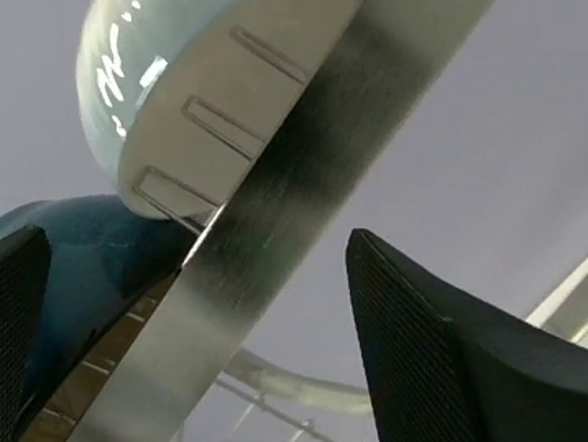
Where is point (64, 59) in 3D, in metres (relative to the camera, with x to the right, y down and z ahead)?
(-0.205, -0.144, 0.549)

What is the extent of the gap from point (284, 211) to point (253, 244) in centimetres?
1.4

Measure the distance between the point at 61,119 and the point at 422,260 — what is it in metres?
0.369

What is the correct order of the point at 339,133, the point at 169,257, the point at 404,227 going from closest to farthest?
the point at 339,133 < the point at 169,257 < the point at 404,227

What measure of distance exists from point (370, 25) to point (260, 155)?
0.046 meters

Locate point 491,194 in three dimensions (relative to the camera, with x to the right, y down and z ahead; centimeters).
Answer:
(17.9, -2.5, 61.1)

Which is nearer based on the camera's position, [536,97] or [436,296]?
[436,296]

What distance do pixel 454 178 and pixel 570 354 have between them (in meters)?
0.537

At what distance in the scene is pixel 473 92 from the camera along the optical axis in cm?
57.2

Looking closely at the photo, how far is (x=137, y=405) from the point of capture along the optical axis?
0.211 metres

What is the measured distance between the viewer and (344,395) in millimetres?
468

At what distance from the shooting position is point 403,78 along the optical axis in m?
0.173

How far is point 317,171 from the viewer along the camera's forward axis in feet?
0.599

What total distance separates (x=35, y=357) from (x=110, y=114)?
0.074m

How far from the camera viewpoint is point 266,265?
7.59 inches

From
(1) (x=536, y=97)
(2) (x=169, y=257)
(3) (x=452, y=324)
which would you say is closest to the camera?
(3) (x=452, y=324)

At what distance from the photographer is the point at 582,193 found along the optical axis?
1.988 feet

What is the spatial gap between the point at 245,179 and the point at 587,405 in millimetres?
137

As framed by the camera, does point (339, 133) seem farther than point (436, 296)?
Yes

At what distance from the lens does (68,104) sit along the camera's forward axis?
1.856 feet

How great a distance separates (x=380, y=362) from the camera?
0.406ft

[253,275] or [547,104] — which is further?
[547,104]

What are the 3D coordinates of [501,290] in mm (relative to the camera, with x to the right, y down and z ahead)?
(198, 65, 652)
